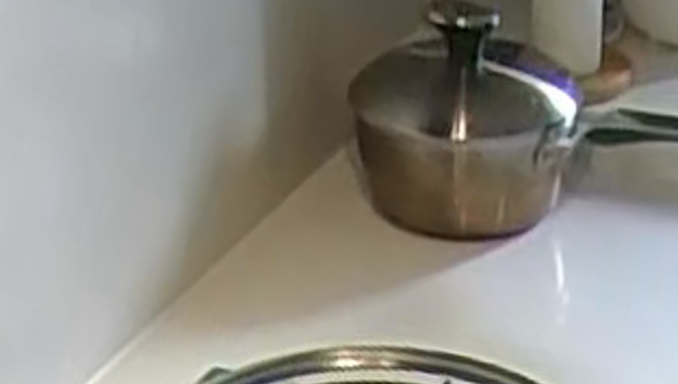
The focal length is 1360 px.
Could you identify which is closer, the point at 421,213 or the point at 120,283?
the point at 421,213

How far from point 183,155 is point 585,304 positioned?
36.4cm

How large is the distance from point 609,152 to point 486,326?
0.569 ft

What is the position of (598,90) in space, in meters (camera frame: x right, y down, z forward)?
(0.248, -0.097, 1.299)

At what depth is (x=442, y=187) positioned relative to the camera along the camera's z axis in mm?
1099

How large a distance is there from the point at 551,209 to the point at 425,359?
13.57 inches

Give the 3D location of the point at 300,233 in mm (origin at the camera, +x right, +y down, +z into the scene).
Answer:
(-35, 37, 1227)

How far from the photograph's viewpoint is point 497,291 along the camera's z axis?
112.4 cm

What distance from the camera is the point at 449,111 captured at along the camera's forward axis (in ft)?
3.858

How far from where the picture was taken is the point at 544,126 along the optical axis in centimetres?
112.5

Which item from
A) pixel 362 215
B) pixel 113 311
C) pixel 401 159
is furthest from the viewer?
pixel 113 311

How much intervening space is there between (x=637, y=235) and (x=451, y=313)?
17.2 centimetres

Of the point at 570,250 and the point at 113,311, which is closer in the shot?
the point at 570,250

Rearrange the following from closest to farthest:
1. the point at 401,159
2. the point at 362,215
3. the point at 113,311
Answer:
the point at 401,159 < the point at 362,215 < the point at 113,311

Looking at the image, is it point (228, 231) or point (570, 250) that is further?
point (228, 231)

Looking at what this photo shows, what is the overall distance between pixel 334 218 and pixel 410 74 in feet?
0.479

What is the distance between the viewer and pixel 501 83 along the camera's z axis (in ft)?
3.713

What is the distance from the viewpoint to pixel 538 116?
113.4 centimetres

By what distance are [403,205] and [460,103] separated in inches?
4.13

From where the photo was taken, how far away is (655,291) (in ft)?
3.653

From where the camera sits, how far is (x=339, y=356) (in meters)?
0.841

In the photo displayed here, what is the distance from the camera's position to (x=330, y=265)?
4.110 feet

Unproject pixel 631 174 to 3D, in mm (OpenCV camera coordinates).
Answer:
(246, -15, 1146)
